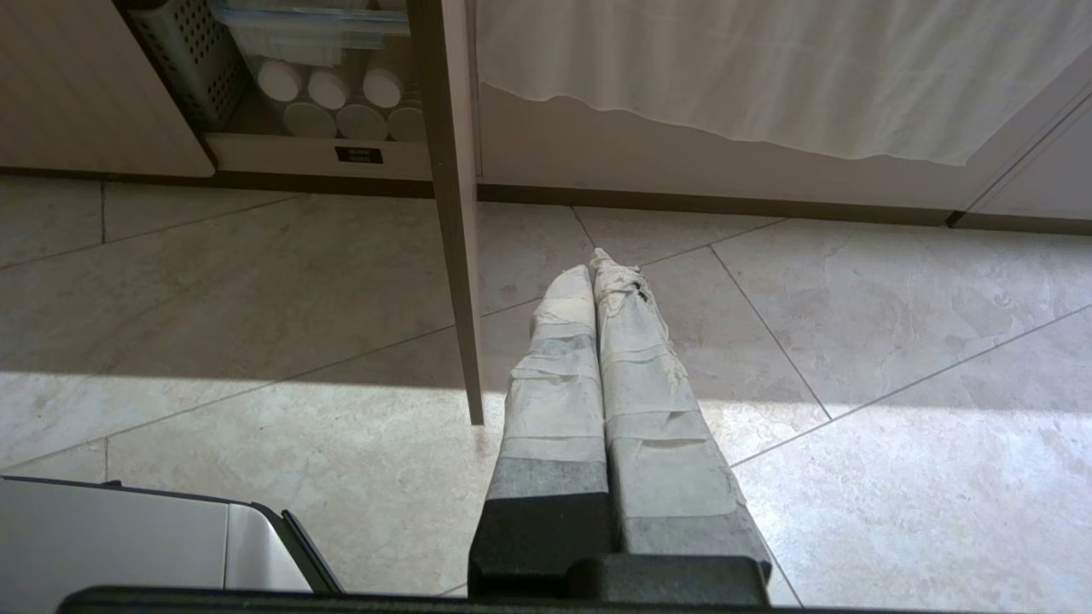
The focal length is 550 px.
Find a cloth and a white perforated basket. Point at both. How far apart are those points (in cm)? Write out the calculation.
Cloth: at (850, 79), depth ≈ 72.1 cm
White perforated basket: at (191, 43), depth ≈ 79.3 cm
Offset across the image ≈ 93.0 cm
Depth offset = 79.3 - 72.1 = 7.2 cm
Total distance = sqrt(offset across the image^2 + depth offset^2) = sqrt(93.0^2 + 7.2^2) = 93.3 cm
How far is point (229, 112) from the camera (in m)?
0.905
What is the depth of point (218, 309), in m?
0.818
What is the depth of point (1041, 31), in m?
0.676
